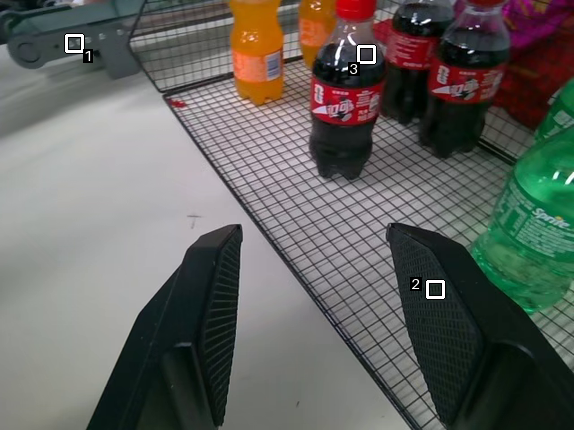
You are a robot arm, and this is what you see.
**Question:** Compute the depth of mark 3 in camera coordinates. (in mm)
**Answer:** Around 274 mm

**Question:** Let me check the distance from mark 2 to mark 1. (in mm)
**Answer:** Around 531 mm

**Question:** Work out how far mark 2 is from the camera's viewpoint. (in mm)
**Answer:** Around 73 mm

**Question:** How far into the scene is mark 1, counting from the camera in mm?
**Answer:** Around 450 mm

